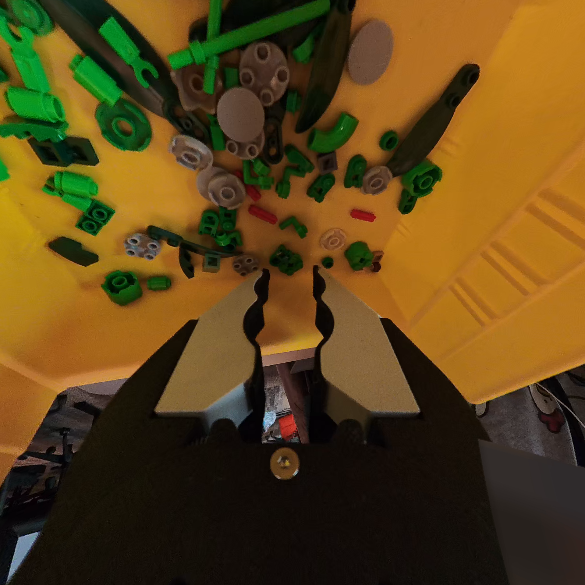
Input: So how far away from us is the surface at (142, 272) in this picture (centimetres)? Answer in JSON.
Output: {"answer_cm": 13.7}
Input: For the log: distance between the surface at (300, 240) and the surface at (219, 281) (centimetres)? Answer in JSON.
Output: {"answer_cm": 5.6}
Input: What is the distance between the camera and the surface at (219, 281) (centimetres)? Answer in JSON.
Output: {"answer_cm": 15.4}
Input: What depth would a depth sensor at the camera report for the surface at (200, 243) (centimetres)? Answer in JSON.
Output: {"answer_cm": 13.0}
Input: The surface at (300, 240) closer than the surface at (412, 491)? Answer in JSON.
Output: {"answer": false}
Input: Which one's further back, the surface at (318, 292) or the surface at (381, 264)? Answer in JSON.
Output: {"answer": "surface at (381, 264)"}
